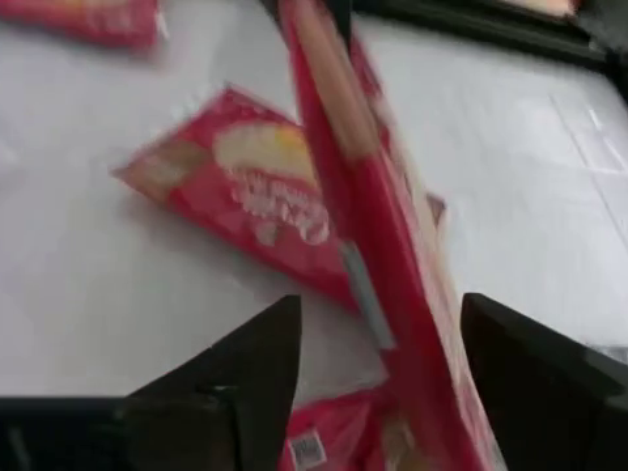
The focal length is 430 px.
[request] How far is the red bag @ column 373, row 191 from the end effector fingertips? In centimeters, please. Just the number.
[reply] 3.6
